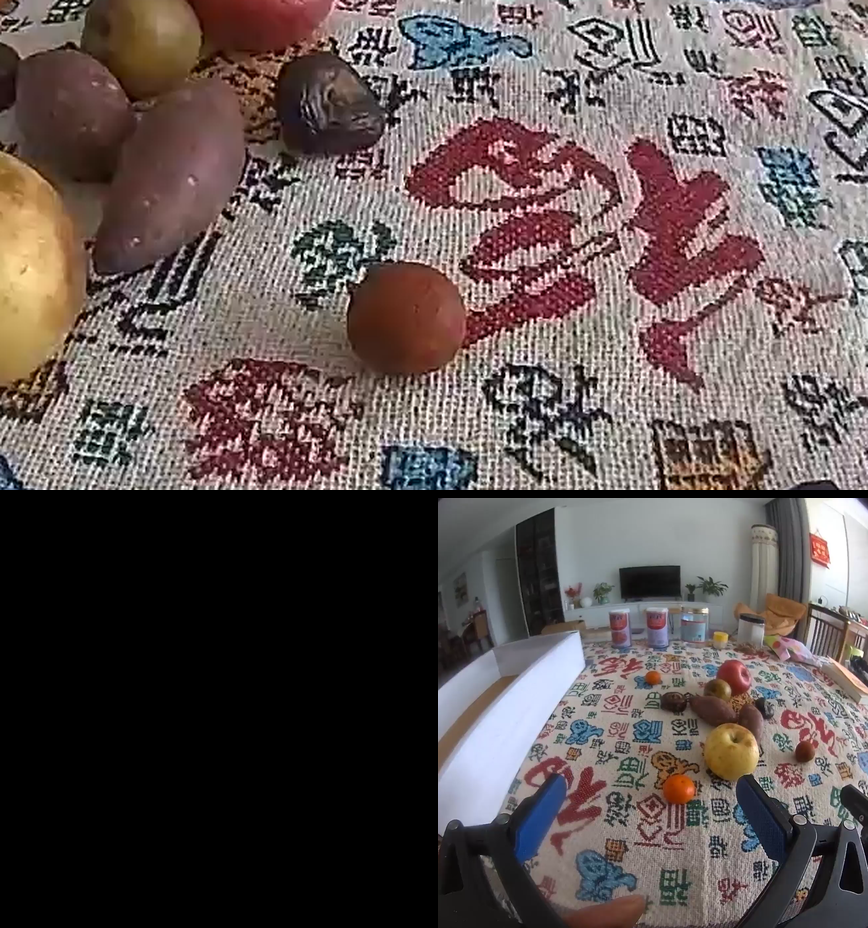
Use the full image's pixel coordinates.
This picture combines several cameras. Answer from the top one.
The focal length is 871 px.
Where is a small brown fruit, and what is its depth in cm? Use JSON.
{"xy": [405, 319], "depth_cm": 22.3}
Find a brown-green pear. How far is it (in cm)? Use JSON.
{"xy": [142, 36], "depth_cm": 31.2}
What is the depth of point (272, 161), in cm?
31.0
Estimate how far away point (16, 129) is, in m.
0.32
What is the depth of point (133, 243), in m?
0.24
